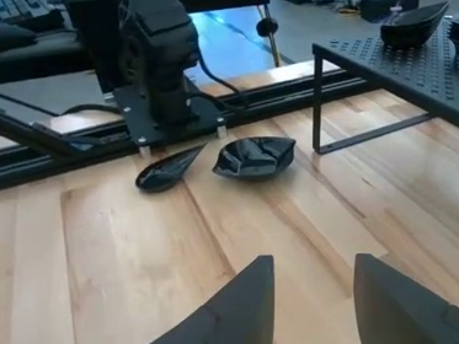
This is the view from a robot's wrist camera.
the dark plate near (254, 159) len = 87 mm
depth of the dark plate near (254, 159) = 461 mm
